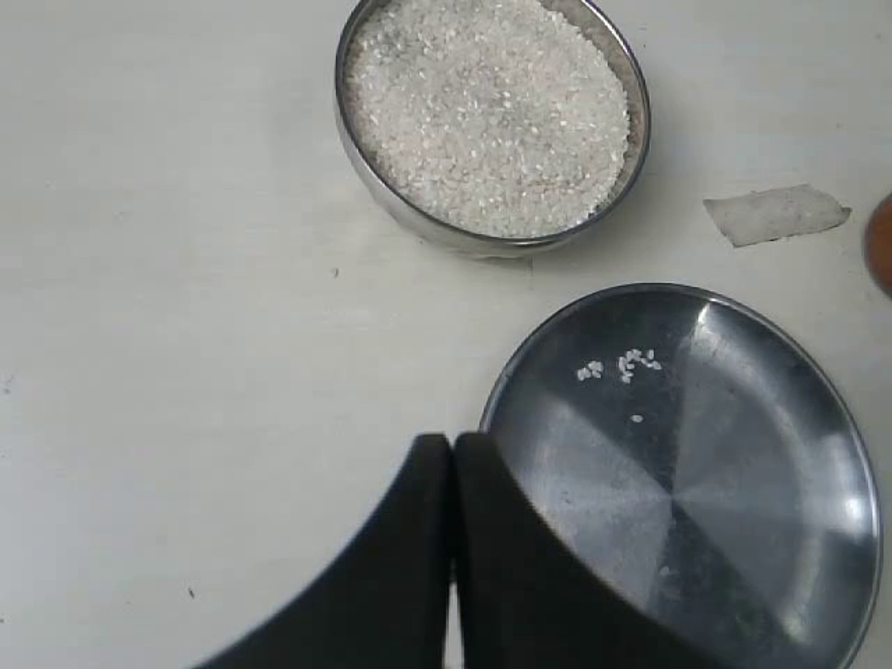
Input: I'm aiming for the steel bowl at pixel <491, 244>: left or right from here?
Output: right
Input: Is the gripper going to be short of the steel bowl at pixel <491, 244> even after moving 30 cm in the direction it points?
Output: no
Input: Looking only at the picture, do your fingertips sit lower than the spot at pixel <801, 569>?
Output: no
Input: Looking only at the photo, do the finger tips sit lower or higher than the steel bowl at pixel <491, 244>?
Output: lower
